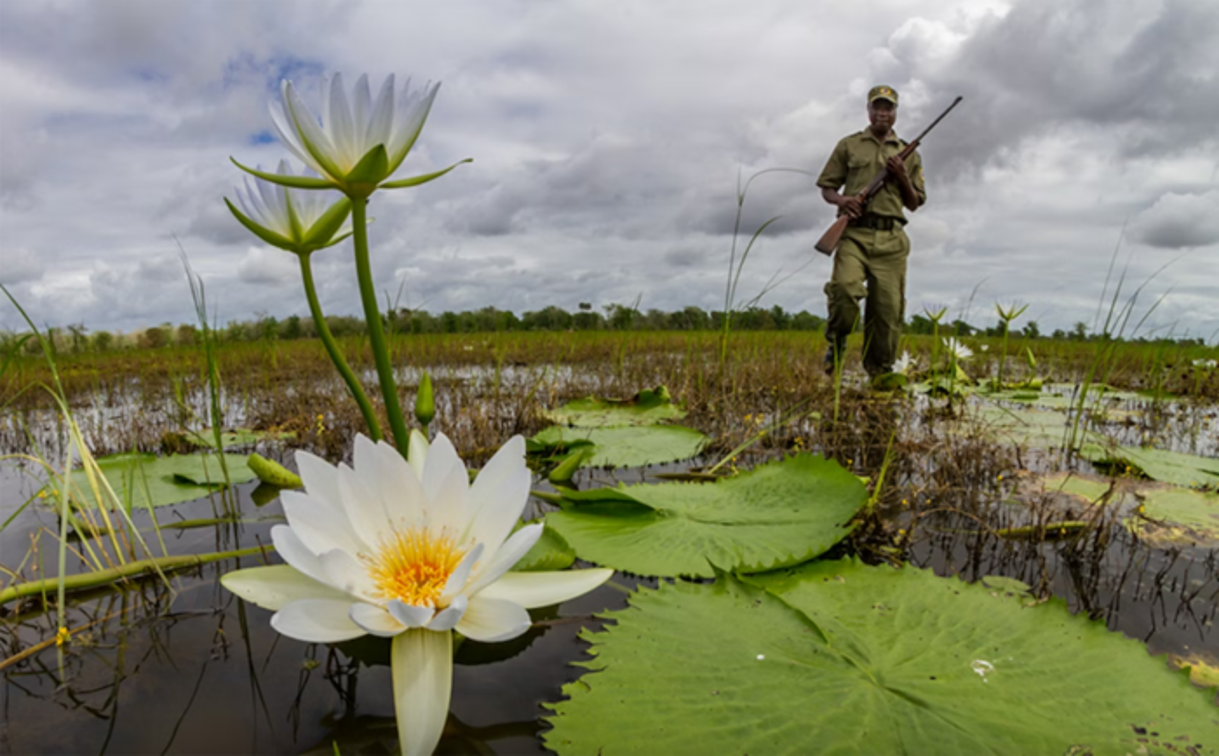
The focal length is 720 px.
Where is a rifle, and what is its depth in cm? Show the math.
Position in the image: (873, 189)
Opposite edges: (819, 251), (958, 96)
Size in the image = sqrt((958 - 819)^2 + (251 - 96)^2) = 208 px
Real size: about 96.5 cm
Depth = focal length * real size / size in the image = 720 * 96.5 / 208 = 334.0 cm
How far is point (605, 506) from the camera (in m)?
1.25
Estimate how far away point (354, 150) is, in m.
0.80
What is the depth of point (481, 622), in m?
0.68
